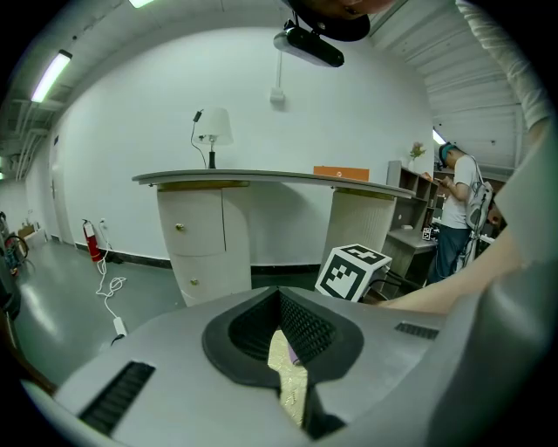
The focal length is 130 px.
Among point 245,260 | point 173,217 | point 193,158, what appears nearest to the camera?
point 173,217

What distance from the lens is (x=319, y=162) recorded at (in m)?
0.840

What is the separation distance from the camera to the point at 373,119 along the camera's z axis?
75.0 cm

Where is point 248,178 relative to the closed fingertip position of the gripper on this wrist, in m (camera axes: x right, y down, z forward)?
(-0.082, -0.172, 0.222)

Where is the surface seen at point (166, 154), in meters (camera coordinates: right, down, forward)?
(-0.774, -0.490, 0.701)

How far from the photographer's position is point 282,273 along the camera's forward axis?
1060 mm

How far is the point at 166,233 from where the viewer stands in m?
0.385

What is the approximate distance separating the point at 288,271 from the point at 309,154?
0.919 meters

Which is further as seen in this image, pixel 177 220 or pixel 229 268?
pixel 229 268

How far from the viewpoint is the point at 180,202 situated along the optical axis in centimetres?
34.7

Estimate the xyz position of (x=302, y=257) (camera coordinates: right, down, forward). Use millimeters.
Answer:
(219, 281, 1047)

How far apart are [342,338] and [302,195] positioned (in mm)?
893

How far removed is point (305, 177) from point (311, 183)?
0.029 m

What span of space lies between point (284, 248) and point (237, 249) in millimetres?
550

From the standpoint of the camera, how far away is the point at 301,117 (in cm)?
73.4

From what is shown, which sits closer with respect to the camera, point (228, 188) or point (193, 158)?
point (228, 188)

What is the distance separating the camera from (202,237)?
398 mm

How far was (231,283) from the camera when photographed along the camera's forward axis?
20.32 inches

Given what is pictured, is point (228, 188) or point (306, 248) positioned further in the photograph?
point (306, 248)

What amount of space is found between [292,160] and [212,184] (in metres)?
0.621

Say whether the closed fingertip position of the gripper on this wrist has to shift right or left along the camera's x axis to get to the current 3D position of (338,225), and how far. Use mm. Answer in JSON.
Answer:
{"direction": "right", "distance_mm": 263}

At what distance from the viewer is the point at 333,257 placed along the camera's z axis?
17.1cm

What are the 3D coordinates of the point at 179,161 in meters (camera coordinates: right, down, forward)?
(-0.665, -0.430, 0.734)

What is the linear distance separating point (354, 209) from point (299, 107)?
0.781 m

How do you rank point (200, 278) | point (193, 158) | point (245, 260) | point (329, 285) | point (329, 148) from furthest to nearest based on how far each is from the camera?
point (329, 148) → point (193, 158) → point (245, 260) → point (200, 278) → point (329, 285)

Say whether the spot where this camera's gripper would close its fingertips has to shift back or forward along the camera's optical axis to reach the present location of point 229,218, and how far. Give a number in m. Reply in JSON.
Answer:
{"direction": "forward", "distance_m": 0.333}

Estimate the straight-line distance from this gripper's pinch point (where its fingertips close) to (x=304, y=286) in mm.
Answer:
948
